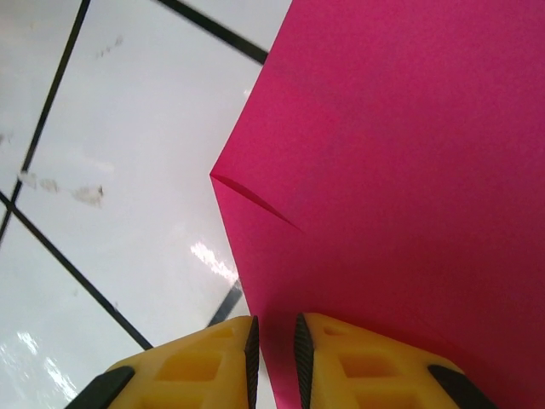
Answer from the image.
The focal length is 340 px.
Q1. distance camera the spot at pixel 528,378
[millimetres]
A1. Its depth is about 74 millimetres.

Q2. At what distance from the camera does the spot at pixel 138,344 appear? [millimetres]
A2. The depth is 118 millimetres.

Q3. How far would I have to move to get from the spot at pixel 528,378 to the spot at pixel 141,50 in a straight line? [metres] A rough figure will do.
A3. 0.14 metres or so.

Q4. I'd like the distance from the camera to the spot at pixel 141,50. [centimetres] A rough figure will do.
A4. Maybe 11 centimetres.

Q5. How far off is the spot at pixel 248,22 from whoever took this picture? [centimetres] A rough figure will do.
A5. It's 9 centimetres away.

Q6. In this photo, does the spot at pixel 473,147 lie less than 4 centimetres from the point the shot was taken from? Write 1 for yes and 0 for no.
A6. 0

